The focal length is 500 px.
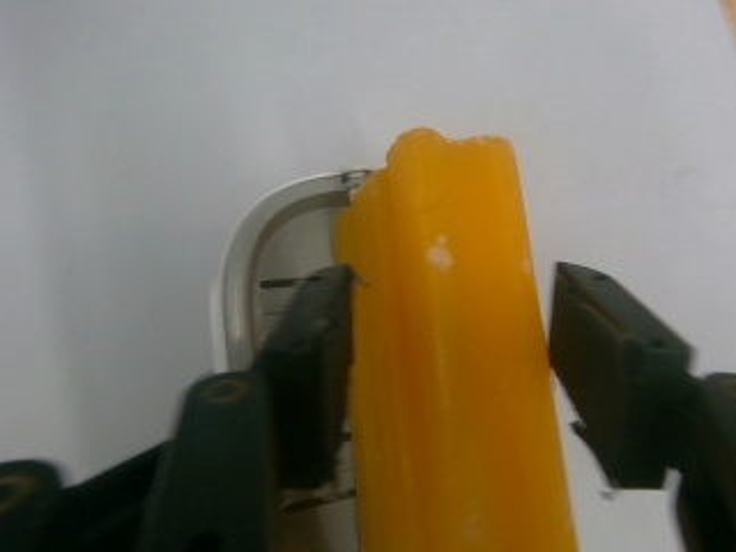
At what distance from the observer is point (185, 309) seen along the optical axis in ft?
0.620

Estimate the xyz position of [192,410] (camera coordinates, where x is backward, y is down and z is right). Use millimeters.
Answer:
(-66, 17, -22)

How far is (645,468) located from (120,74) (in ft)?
0.723

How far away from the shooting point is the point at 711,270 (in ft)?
0.670

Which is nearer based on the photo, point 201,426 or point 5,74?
point 201,426

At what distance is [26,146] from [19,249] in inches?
1.57

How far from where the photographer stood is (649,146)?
0.213 meters

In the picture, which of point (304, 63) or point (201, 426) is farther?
point (304, 63)

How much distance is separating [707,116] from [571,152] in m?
0.072

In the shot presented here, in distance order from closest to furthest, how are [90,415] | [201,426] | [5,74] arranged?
[201,426], [90,415], [5,74]

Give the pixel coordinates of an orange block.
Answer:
[454,380]

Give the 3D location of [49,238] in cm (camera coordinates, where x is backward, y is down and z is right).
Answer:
(-19.2, -1.4, -11.6)

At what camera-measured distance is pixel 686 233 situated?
0.677 feet

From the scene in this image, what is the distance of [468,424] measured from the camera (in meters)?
0.087

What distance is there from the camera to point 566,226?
20.4 cm

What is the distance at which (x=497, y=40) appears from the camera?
0.217 meters

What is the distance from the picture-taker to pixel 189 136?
20.1 centimetres

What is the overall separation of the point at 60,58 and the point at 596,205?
0.224 m
